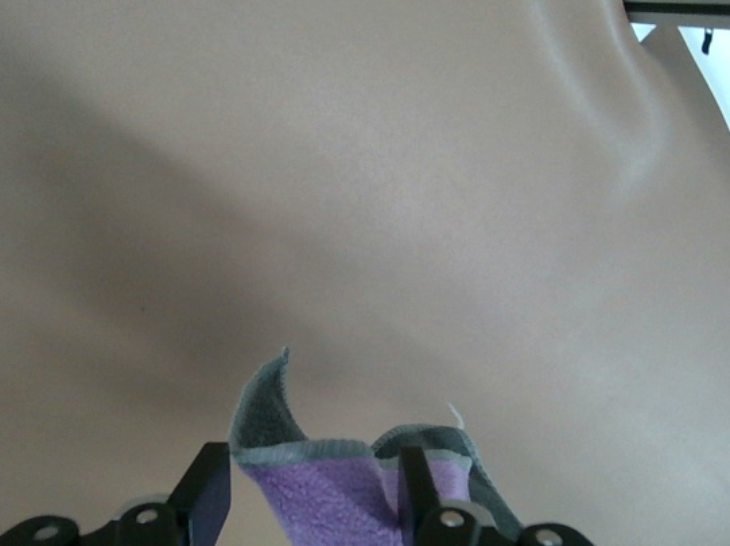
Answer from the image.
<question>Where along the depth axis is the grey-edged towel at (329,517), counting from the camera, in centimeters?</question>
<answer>The grey-edged towel at (329,517) sits about 20 centimeters away.</answer>
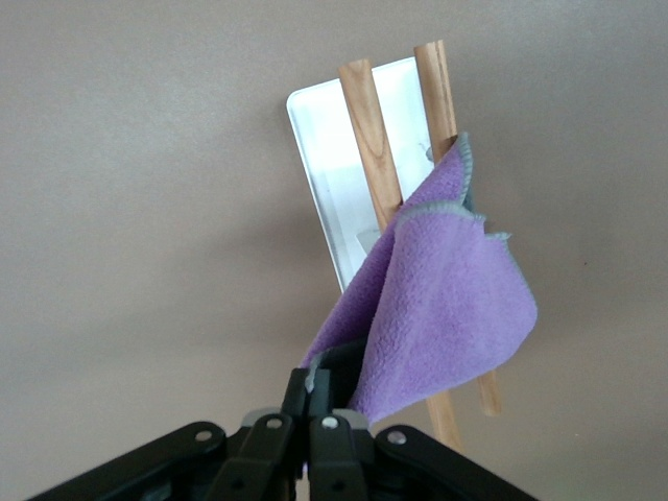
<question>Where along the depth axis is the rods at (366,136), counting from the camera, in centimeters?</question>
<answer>The rods at (366,136) sits about 18 centimeters away.</answer>
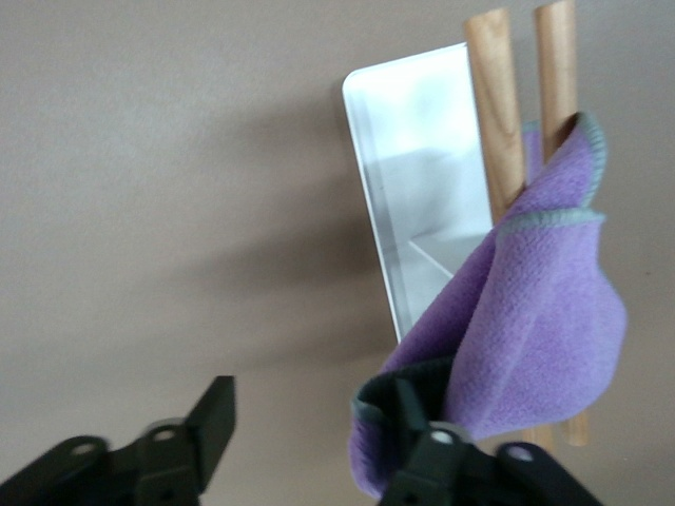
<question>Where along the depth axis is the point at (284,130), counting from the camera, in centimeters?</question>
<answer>The point at (284,130) sits about 27 centimeters away.</answer>
